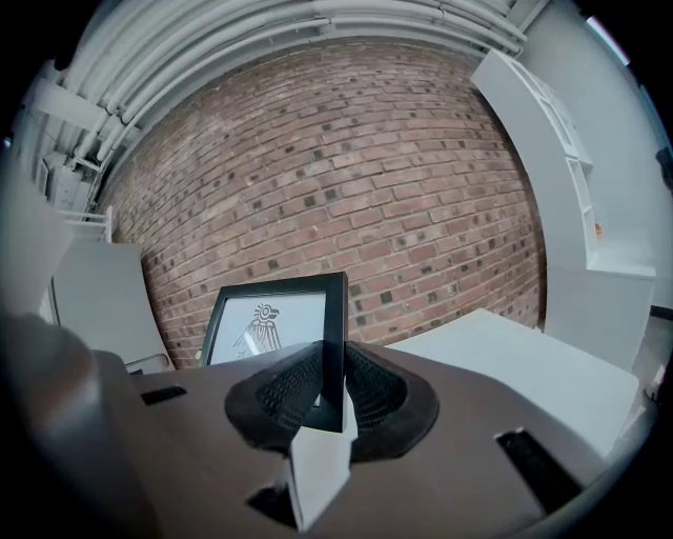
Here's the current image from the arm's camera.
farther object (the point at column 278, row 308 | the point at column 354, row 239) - the point at column 354, row 239
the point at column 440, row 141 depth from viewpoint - 48.8 cm
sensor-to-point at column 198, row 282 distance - 57.4 cm
